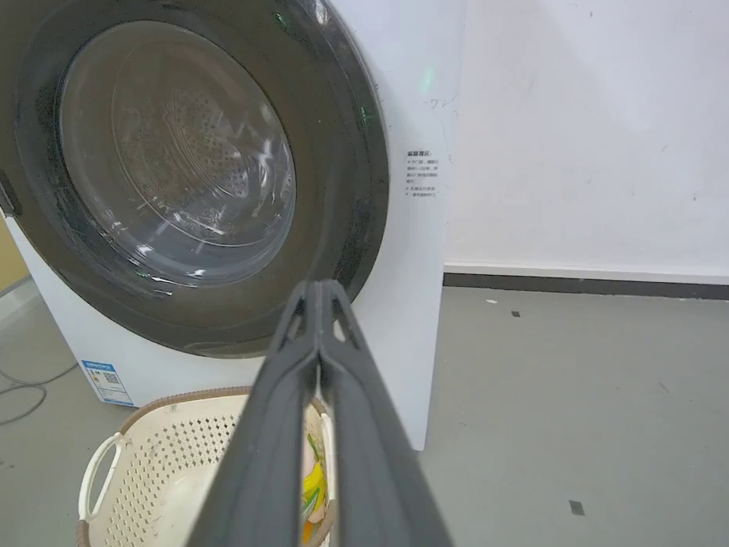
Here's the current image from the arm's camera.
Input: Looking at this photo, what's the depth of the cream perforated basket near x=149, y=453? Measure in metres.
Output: ~0.533 metres
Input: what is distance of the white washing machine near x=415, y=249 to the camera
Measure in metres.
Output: ~0.428 metres
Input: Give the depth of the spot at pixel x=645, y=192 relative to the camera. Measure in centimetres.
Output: ~87.7 centimetres
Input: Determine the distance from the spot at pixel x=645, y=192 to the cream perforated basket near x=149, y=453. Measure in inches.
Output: ~42.2 inches
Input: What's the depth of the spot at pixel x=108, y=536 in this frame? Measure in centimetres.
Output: ~41.3 centimetres
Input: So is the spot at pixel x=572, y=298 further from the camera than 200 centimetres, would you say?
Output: no
